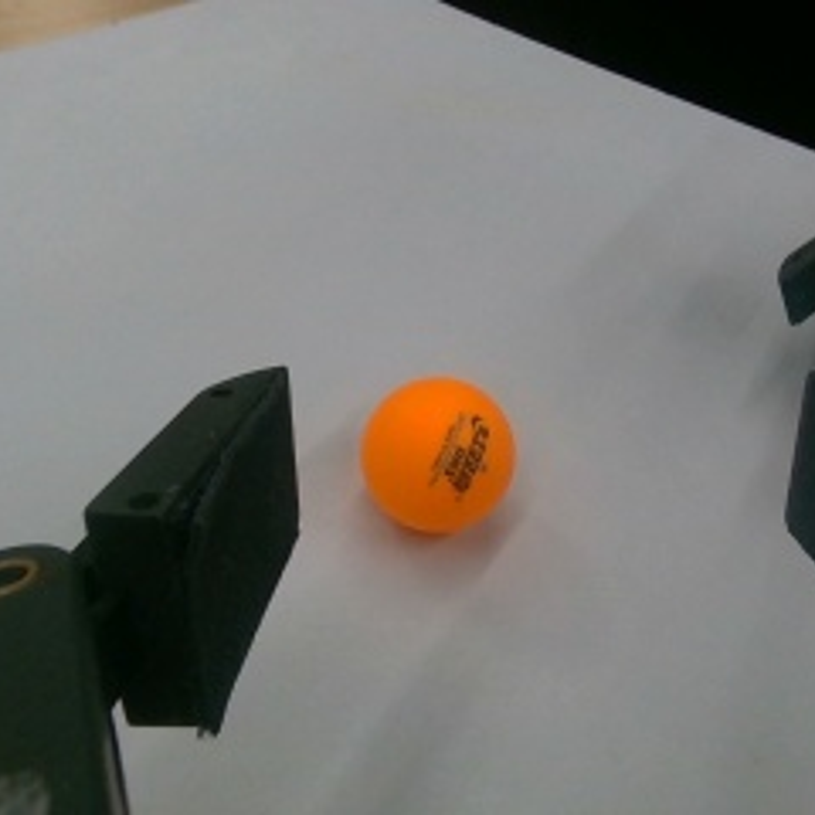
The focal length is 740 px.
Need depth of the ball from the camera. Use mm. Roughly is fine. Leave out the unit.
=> 176
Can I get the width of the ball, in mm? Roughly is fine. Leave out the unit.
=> 38
